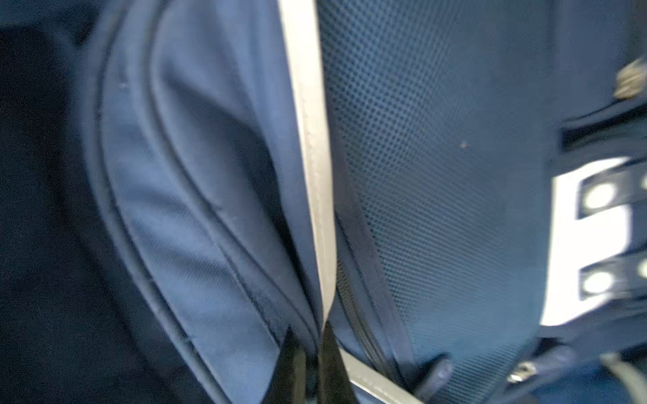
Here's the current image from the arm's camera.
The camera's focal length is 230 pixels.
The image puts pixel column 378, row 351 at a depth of 11.7 cm.
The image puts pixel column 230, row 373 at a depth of 10.1 cm.
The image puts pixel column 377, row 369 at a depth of 11.9 cm.
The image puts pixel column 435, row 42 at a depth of 6.9 cm.
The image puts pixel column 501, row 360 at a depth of 13.6 cm.
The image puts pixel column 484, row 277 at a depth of 11.3 cm.
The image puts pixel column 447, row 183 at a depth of 8.9 cm.
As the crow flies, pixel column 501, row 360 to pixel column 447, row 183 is 12.4 cm.
